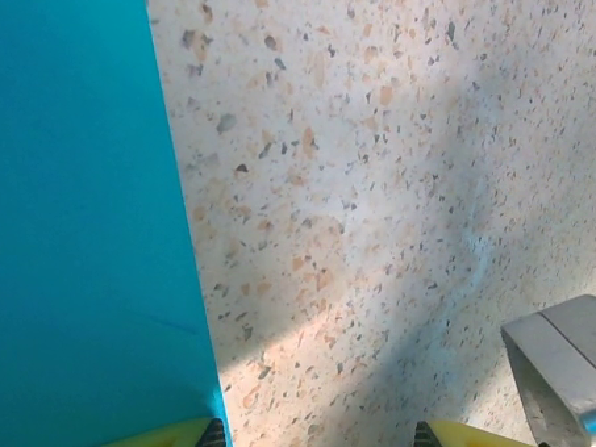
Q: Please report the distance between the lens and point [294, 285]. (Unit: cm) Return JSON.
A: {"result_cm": 10.2}
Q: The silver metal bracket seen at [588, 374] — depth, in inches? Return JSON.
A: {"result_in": 3.8}
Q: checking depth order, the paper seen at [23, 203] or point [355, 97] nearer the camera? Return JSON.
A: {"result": "paper seen at [23, 203]"}
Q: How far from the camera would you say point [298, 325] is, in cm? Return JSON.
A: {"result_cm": 10.6}
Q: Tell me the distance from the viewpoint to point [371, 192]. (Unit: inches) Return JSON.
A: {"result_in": 4.5}
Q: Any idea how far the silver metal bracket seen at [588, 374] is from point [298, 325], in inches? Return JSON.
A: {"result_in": 2.3}
